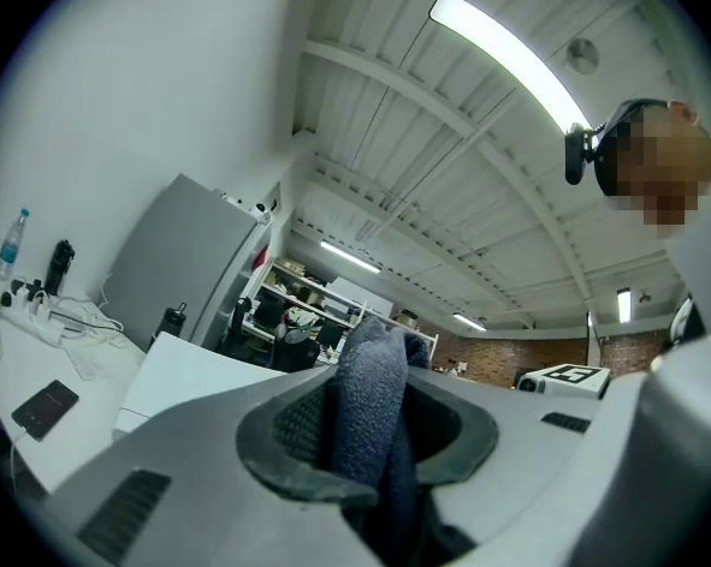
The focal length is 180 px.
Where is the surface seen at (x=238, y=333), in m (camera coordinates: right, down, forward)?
(-1.349, 0.582, 1.875)

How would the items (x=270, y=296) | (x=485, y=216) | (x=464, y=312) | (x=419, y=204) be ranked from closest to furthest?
(x=485, y=216), (x=419, y=204), (x=270, y=296), (x=464, y=312)

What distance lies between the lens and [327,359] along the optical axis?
8.494 ft

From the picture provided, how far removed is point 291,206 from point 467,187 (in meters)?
2.096

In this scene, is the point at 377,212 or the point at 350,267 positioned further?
the point at 350,267

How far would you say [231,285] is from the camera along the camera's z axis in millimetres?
709

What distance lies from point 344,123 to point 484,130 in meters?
1.286

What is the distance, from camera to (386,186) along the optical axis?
2.028 meters

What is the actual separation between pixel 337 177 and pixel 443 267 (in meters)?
2.298

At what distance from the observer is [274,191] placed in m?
1.518

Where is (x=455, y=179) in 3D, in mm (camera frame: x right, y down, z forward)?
(1010, -1058, 1544)

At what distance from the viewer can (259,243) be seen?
81.6 centimetres

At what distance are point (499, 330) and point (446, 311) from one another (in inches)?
61.56

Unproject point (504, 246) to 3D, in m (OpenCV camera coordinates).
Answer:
(1.979, -0.480, 1.970)

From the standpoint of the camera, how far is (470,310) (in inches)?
156.30

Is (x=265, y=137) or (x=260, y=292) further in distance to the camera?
(x=260, y=292)

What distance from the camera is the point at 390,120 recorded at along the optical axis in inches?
50.33

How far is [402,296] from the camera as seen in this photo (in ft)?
14.101

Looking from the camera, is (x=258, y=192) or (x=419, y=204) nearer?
(x=258, y=192)

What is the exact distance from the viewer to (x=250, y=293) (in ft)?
9.743

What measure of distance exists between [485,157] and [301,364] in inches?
97.17

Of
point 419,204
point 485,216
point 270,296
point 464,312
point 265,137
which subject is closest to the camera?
point 265,137

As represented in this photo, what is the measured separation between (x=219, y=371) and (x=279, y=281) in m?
3.290
